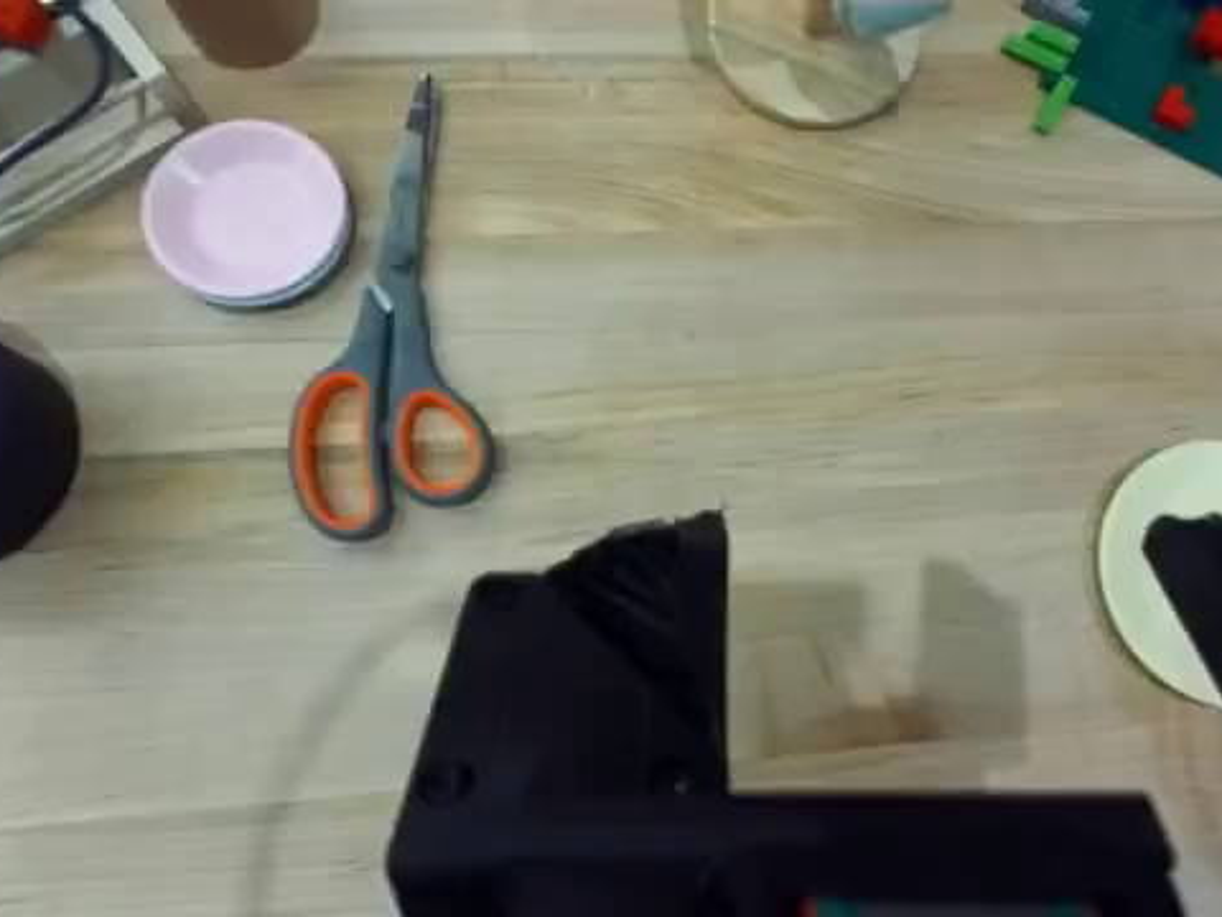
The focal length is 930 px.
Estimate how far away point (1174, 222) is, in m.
0.443
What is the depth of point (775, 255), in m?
0.419
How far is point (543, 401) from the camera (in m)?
0.393
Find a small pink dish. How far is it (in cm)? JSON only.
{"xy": [243, 210], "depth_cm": 39.0}
